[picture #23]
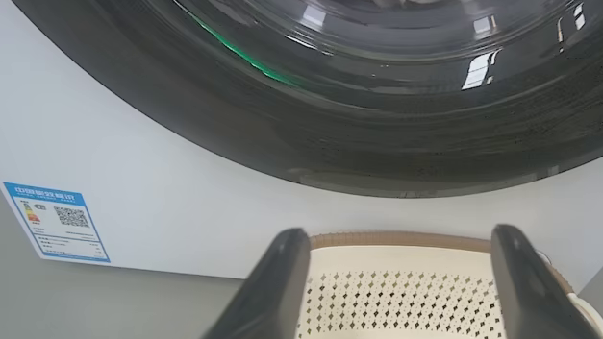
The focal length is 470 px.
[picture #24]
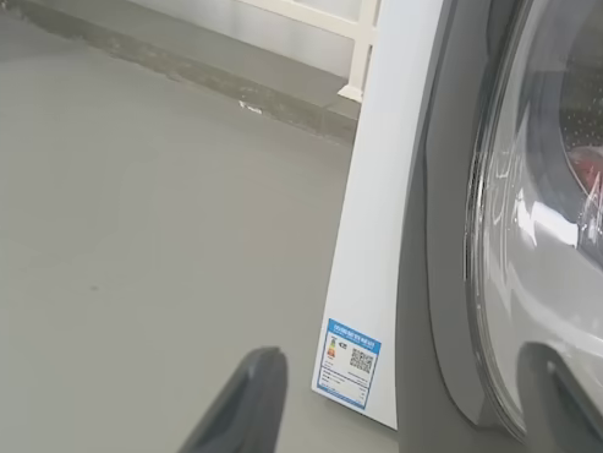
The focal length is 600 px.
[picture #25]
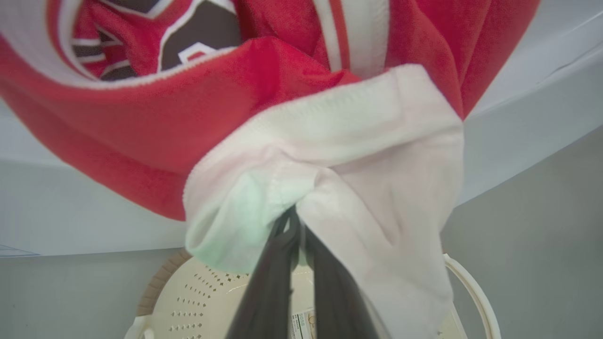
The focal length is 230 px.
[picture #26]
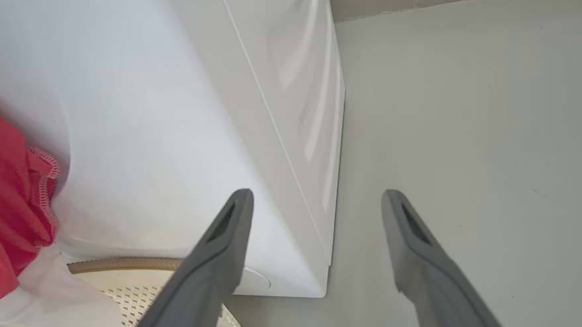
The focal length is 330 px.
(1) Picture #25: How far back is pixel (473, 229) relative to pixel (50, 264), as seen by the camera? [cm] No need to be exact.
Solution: 14 cm
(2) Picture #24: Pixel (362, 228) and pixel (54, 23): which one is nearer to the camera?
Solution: Pixel (362, 228)
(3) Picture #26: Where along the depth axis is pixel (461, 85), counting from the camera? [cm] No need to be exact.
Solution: 57 cm
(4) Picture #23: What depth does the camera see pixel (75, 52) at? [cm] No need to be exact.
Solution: 32 cm
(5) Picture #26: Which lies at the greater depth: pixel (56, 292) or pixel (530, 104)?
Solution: Pixel (530, 104)
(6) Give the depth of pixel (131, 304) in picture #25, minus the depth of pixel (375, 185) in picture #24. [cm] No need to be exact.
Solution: -27 cm
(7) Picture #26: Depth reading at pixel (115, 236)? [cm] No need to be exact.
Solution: 33 cm
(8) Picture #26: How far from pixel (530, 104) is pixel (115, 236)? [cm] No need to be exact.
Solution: 61 cm
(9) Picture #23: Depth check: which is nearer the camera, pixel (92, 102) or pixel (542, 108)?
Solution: Pixel (542, 108)
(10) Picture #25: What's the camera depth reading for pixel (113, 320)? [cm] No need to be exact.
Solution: 29 cm
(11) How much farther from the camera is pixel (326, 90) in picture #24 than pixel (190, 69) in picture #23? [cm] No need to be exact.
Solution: 102 cm
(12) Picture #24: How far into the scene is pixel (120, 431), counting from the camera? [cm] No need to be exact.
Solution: 70 cm
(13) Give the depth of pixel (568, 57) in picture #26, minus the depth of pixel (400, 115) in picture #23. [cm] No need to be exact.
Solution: 22 cm
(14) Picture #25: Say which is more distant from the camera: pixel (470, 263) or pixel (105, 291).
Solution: Pixel (470, 263)
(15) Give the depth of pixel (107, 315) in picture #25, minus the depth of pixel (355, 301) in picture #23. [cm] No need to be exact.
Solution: -20 cm
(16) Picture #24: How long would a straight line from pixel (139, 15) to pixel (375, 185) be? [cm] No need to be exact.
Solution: 116 cm
